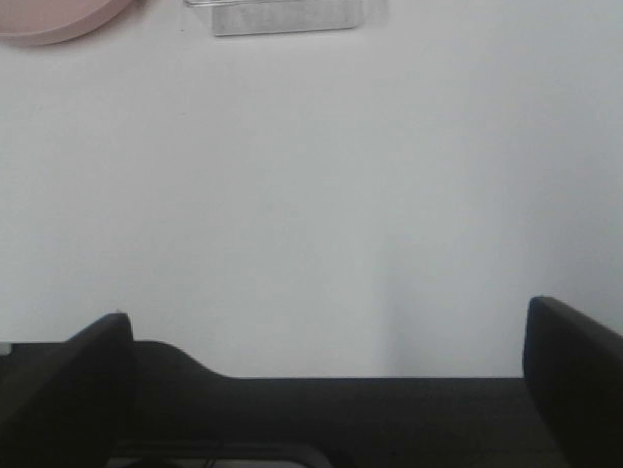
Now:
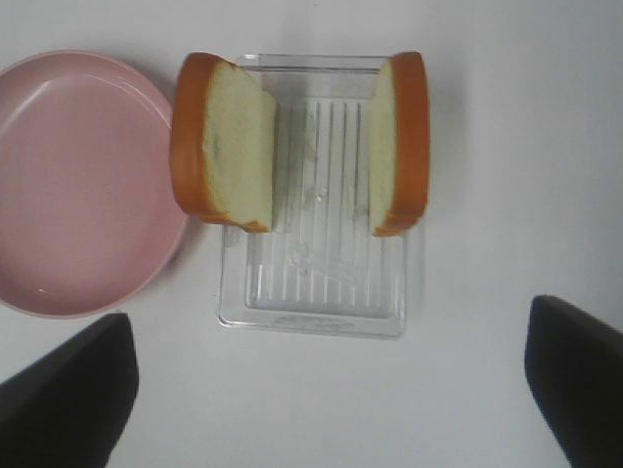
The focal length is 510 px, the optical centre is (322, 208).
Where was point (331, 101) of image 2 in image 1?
out of view
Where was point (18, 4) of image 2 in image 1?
out of view
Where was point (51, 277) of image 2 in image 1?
[18, 22]
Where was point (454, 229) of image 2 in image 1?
out of view
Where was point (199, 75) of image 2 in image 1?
out of view
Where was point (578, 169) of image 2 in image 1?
out of view
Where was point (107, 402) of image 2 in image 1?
on the gripper
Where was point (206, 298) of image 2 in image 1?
[174, 30]
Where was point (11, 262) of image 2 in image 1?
out of view
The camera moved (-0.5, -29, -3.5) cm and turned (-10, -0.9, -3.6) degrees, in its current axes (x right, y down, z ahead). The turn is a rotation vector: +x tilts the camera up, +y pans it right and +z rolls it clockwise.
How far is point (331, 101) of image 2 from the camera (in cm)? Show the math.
Same point in image 1: out of view, so can't triangulate
Depth by eye ≈ 42.0 cm
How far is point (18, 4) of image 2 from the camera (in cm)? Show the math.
Same point in image 1: out of view, so can't triangulate
Depth by eye ≈ 45.6 cm
